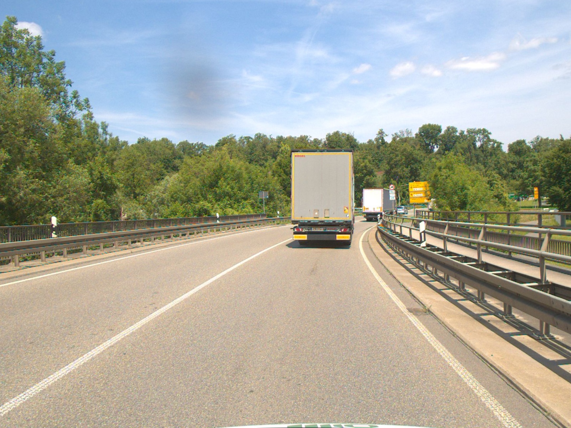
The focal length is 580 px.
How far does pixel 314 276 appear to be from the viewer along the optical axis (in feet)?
44.6

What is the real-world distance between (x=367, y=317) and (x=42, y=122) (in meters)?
21.0

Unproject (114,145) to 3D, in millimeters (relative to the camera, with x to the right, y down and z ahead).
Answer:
(-21776, -8339, 73875)

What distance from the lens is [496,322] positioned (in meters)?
7.63

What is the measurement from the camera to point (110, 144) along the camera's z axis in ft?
233

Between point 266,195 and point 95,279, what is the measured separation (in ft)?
137

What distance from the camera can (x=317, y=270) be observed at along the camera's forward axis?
15024 mm

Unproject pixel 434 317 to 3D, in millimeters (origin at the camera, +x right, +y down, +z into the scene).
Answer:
(2208, 1463, 8461)

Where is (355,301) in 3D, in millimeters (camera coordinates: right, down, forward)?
(1221, 1451, 9986)

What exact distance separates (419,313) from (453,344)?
206 cm

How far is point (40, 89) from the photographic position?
28.7 meters

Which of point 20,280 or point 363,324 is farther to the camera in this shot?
point 20,280

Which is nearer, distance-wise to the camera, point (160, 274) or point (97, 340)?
point (97, 340)

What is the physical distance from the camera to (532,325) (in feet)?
23.7

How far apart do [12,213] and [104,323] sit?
19.2 metres

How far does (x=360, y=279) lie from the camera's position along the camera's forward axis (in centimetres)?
1321

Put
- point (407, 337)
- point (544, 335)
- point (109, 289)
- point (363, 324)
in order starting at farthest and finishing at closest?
point (109, 289) → point (363, 324) → point (407, 337) → point (544, 335)

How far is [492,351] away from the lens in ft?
20.0

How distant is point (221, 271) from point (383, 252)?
7659 millimetres

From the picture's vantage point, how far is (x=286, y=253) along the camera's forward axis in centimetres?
2069

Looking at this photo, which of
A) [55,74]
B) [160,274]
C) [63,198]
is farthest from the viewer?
[55,74]

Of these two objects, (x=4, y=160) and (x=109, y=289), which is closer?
(x=109, y=289)

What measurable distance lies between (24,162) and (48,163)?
6.80ft
